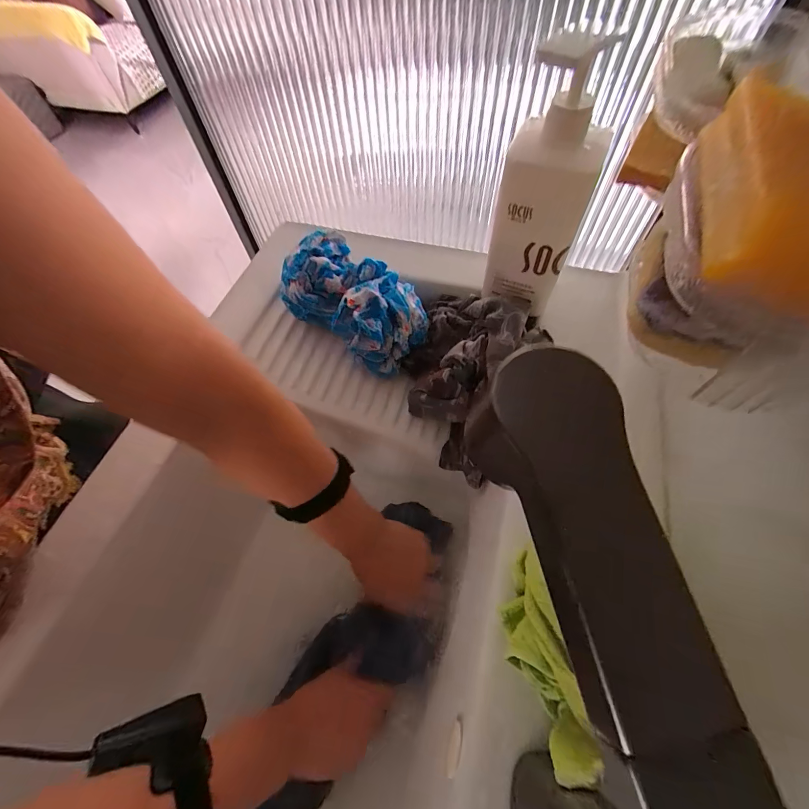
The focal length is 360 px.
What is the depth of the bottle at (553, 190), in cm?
32.7
